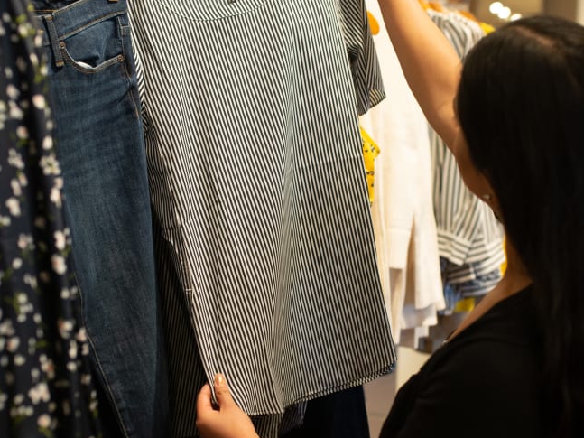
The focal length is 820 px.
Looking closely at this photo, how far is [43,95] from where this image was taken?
76 centimetres

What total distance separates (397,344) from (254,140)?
94 cm

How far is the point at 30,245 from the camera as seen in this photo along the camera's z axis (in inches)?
29.5

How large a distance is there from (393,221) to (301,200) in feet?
1.66

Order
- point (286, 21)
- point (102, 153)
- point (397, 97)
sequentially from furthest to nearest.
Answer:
point (397, 97) → point (286, 21) → point (102, 153)

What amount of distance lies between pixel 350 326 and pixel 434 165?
2.63ft

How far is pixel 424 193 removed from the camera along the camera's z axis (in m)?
1.79

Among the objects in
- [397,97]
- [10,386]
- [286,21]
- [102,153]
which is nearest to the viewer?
[10,386]

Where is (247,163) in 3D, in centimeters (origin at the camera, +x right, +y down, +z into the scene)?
(-6, -8, 112)

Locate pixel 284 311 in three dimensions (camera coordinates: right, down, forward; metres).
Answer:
(-0.01, 0.13, 1.19)

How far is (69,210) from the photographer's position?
3.11 feet

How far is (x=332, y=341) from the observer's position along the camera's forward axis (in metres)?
1.24

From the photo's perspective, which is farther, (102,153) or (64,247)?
(102,153)

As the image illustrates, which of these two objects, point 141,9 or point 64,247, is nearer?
point 64,247

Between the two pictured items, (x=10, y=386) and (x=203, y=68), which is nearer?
(x=10, y=386)

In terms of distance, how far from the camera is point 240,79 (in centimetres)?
113

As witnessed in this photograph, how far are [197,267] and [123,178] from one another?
0.16 meters

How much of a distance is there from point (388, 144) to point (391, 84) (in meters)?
0.13

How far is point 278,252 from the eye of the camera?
1170mm

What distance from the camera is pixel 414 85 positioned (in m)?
1.37

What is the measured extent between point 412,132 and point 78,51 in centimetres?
95

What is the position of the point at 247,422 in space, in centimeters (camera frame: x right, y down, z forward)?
(-6, 26, 105)

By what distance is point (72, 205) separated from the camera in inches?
37.7
